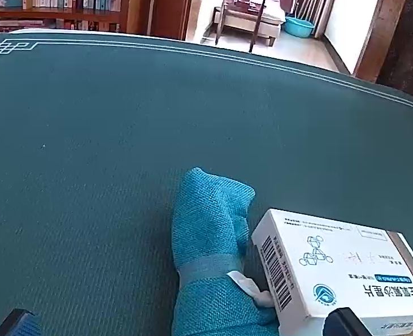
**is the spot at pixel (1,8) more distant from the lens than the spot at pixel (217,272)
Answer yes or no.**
yes

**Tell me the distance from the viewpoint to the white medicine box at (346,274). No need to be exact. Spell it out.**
fourteen centimetres

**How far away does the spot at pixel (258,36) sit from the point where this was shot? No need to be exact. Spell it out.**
three hundred twenty centimetres

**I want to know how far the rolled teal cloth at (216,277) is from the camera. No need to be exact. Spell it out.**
fifteen centimetres

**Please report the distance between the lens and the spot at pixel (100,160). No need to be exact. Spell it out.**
twenty-five centimetres

